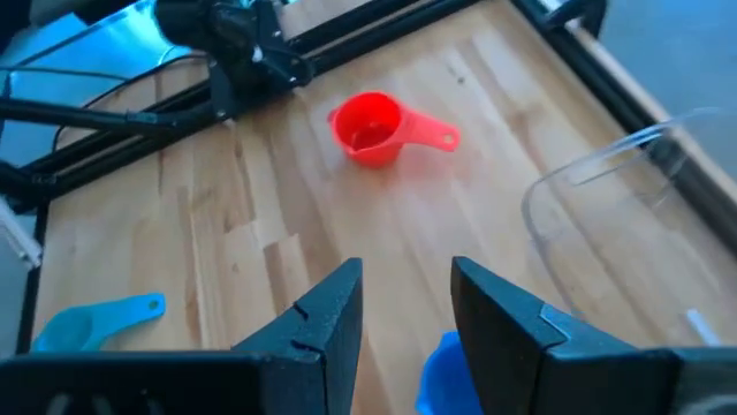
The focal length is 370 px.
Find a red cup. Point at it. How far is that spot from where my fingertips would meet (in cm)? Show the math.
Where the fingertips would meet: pixel (411, 272), depth ~ 10.9 cm
Red cup: pixel (374, 125), depth ~ 44.5 cm
Ahead = object depth - fingertip depth = 44.5 - 10.9 = 33.6 cm
Right of the fingertips ~ -1.1 cm
Down from the fingertips ~ -11.8 cm
Distance = sqrt(ahead**2 + right**2 + down**2) = sqrt(33.6**2 + (-1.1)**2 + (-11.8)**2) = 35.6 cm
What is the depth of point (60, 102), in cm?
66.2
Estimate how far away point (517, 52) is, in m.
0.460
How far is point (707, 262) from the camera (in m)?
0.315
